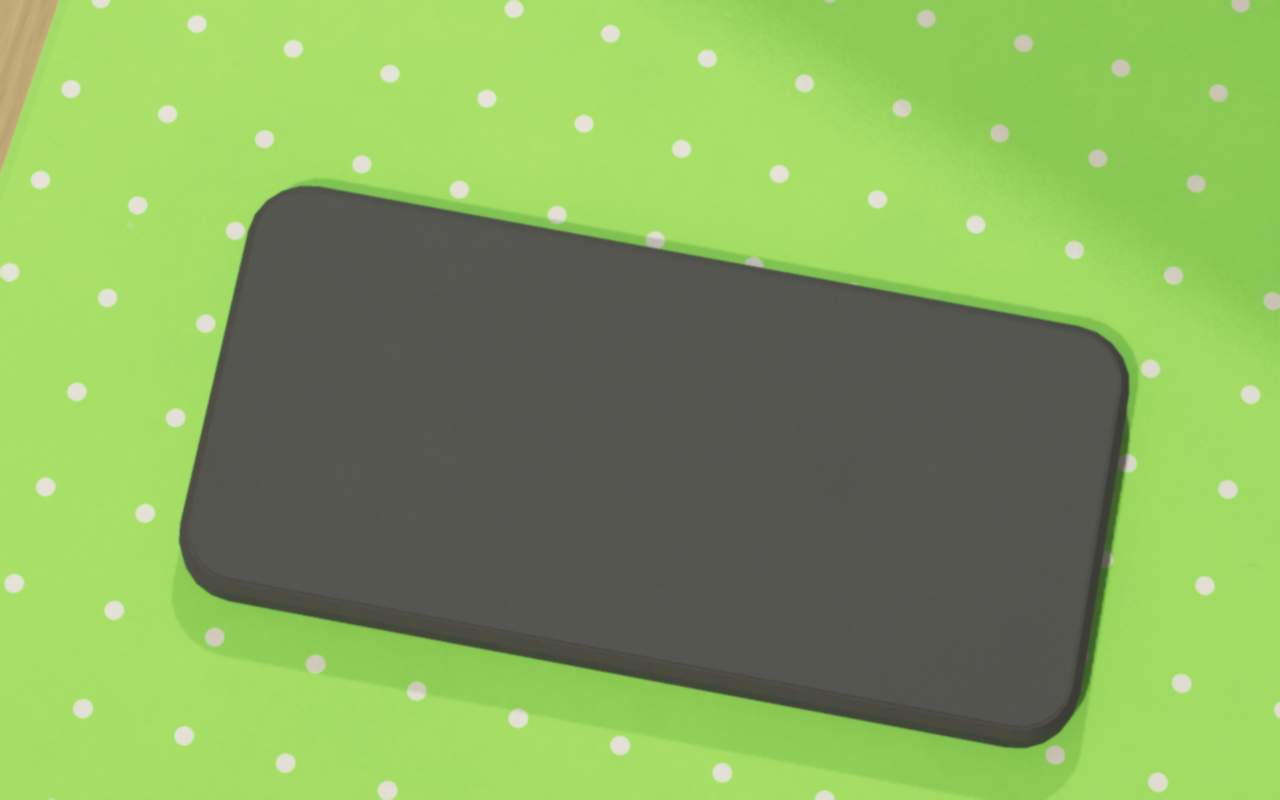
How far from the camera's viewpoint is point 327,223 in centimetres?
70.6

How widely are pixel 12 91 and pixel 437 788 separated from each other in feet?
2.958

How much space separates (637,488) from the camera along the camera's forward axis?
2.274 ft

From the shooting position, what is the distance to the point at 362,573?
68.8cm

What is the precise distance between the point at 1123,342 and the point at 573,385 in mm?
90

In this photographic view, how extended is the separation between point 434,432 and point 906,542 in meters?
0.077

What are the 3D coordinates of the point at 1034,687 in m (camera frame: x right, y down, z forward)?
(0.061, 0.045, 0.684)

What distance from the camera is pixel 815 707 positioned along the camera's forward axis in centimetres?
68.7

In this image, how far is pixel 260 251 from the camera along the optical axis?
2.311 ft

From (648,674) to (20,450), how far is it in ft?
0.352

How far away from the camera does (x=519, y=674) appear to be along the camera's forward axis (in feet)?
2.271

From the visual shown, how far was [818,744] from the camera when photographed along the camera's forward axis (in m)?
0.689

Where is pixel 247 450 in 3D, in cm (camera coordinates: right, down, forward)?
(-6.2, 0.8, 69.4)

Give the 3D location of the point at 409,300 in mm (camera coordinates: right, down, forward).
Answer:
(-37, -16, 702)

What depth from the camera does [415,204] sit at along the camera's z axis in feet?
2.326

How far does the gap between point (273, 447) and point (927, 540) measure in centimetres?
10.4

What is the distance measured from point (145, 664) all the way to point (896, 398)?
12.6cm

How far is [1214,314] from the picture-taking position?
712mm
